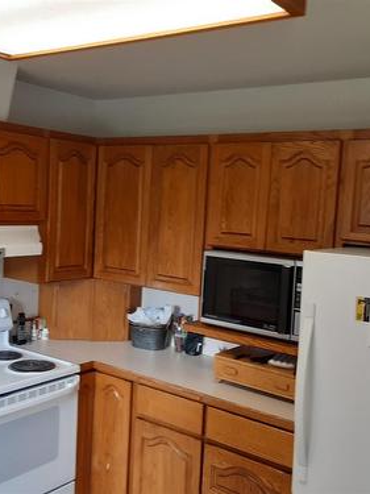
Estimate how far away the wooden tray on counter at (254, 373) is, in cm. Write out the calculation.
Endpoints: (213, 360), (295, 379)
Physical size ≈ 38.9 cm
Size in the image = sqrt((295 - 213)^2 + (379 - 360)^2) = 84 px
Focal length ≈ 550 px
Distance = focal length * physical size / size in the image = 550 * 38.9 / 84 = 254.7 cm
